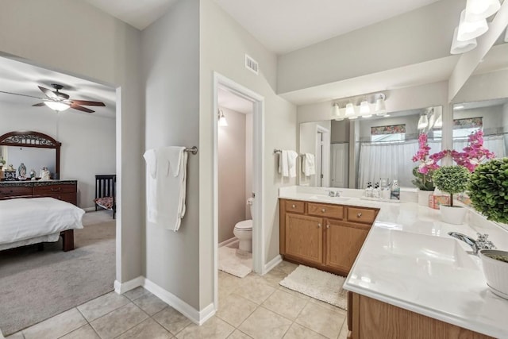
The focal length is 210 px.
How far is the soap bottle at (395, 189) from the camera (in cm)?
238.5
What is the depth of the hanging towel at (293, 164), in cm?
283.2
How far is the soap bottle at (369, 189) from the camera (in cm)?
257.8
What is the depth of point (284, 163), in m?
2.715
